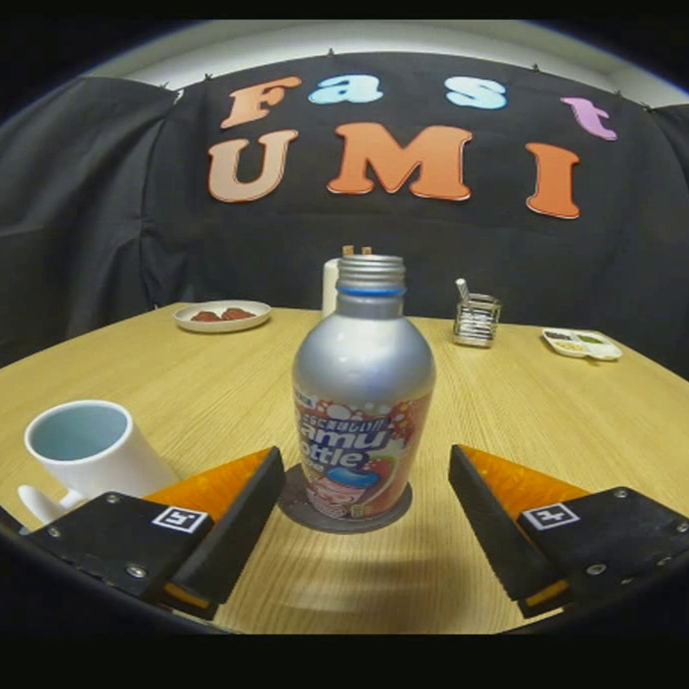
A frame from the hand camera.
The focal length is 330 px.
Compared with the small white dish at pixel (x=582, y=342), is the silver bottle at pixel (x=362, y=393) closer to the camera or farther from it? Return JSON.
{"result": "closer"}
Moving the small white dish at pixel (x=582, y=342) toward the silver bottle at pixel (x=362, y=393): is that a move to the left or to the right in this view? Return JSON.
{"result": "left"}
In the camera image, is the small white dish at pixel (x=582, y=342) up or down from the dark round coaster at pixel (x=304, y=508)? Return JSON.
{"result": "up"}
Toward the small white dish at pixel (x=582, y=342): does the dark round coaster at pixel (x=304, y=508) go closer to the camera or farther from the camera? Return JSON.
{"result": "farther"}
